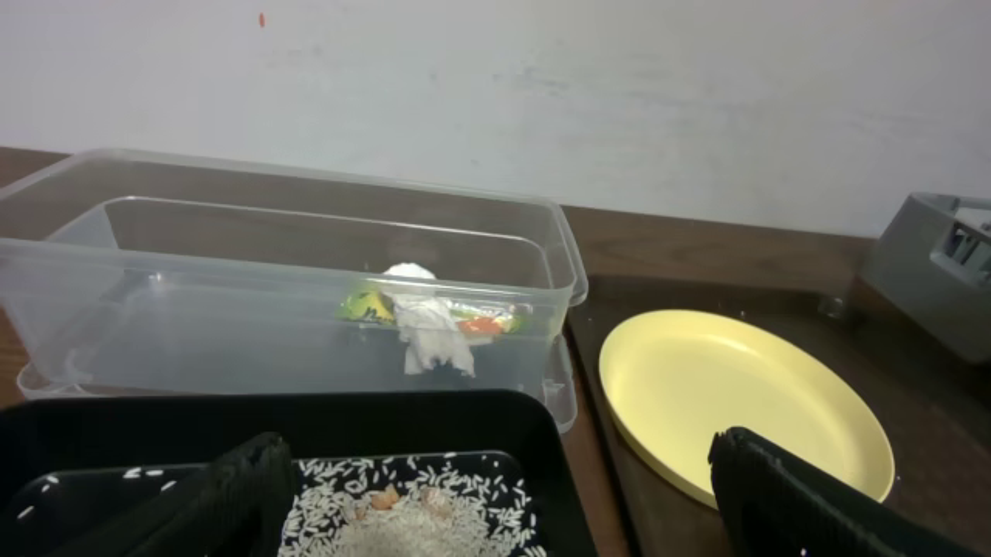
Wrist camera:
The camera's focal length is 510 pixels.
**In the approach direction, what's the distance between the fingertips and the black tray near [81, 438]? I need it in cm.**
Roughly 10.8 centimeters

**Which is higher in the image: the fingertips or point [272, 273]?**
Point [272, 273]

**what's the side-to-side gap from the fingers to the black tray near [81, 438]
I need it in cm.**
19.9 centimeters to the left

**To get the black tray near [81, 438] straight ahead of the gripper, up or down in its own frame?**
Down

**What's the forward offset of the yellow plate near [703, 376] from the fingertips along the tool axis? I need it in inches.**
Roughly 9.0 inches

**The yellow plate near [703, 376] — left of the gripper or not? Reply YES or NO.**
NO

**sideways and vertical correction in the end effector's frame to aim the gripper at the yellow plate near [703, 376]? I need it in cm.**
15.0 centimeters to the right, then 15.4 centimeters down

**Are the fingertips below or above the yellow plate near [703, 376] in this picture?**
Below

